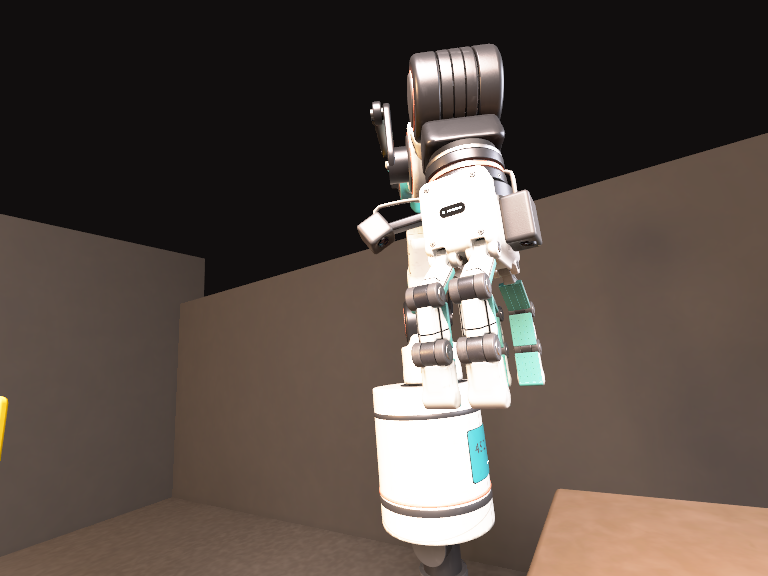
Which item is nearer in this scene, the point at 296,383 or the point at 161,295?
the point at 296,383

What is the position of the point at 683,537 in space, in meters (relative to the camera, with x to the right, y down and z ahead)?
(0.463, 0.386, 0.542)

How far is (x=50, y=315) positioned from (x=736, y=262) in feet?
15.471

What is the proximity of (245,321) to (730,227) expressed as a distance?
343.8 cm

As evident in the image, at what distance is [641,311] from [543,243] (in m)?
0.590

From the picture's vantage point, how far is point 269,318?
10.401 ft

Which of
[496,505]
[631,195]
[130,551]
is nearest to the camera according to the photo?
[631,195]

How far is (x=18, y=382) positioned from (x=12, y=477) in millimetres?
707

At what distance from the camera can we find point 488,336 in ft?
0.612

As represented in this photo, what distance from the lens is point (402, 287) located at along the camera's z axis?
2.482 metres

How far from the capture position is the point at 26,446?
2.769m

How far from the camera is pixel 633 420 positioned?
169.7 cm

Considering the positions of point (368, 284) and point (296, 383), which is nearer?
point (368, 284)

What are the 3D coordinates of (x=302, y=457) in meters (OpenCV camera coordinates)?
(-0.638, 1.326, 2.746)

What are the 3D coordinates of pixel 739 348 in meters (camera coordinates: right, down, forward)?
(1.558, 0.265, 1.538)

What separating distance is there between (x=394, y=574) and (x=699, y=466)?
1.596 meters

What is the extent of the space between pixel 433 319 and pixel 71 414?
160.32 inches

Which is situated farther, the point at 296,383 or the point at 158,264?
the point at 158,264

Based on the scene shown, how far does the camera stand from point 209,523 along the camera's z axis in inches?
111.43

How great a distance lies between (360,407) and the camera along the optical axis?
252.8 centimetres

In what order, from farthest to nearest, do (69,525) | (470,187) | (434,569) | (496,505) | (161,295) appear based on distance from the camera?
(161,295), (69,525), (496,505), (434,569), (470,187)

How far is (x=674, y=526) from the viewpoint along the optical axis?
0.577 m

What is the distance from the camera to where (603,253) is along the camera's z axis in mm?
1861
